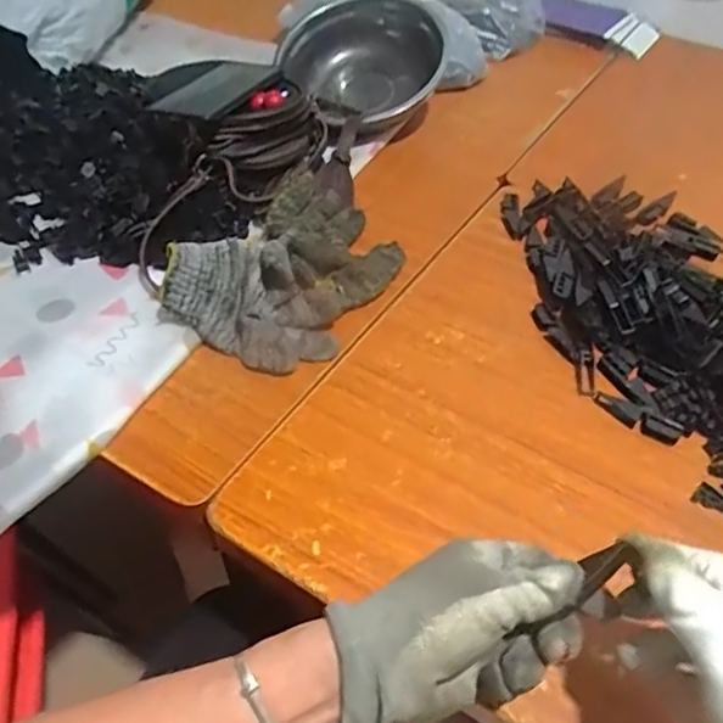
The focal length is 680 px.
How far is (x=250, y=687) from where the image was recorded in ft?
1.04

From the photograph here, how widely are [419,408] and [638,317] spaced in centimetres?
20.8

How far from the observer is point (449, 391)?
0.55 metres

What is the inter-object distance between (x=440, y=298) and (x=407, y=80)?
0.37 m

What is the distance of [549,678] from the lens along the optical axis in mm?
394

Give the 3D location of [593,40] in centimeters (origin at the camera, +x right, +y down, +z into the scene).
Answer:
(33.9, -47.0, 99.4)

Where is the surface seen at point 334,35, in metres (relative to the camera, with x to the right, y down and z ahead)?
(-0.034, -0.403, 0.840)

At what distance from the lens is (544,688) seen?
39.3cm

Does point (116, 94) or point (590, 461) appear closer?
point (590, 461)

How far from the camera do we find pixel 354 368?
55.9 centimetres

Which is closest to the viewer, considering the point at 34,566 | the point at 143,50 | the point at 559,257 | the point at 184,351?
the point at 184,351

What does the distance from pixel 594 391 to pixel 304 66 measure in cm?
55.5

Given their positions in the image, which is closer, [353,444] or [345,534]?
[345,534]

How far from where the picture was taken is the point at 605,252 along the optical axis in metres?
0.63

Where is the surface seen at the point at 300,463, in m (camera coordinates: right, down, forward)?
(-0.045, 0.075, 0.498)

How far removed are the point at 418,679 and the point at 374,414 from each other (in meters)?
0.23

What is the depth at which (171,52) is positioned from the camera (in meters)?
0.97

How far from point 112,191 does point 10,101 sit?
22.2cm

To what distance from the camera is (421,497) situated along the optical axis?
48.1 centimetres

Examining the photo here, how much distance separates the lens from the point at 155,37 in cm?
101.2

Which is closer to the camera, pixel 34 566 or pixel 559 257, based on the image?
pixel 559 257

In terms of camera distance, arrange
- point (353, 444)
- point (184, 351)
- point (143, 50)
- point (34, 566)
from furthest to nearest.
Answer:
point (143, 50)
point (34, 566)
point (184, 351)
point (353, 444)

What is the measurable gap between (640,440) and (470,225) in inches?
11.27
